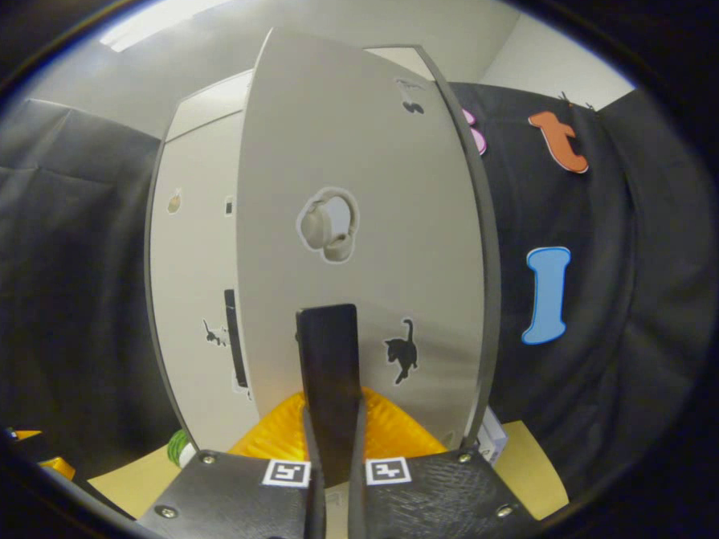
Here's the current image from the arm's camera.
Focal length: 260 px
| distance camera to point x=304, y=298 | 5.5 inches |
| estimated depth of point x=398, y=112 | 6.6 inches |
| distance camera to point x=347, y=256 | 5.9 inches |
